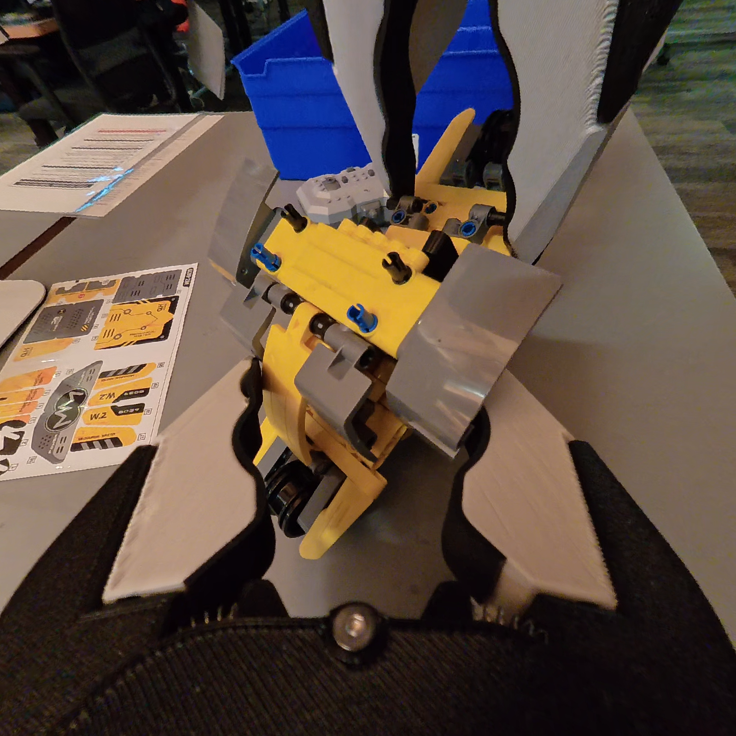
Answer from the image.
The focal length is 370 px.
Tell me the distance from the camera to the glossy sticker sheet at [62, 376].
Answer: 10.0 inches
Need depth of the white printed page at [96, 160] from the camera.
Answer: 19.5 inches
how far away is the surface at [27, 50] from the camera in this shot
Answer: 57.6 inches
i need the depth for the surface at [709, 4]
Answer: 140.5 inches
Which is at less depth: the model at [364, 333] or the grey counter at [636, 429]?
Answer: the model
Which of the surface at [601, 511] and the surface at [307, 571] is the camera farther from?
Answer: the surface at [307, 571]
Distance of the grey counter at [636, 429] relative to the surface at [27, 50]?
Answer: 89.2 inches
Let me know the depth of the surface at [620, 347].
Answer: 9.3 inches
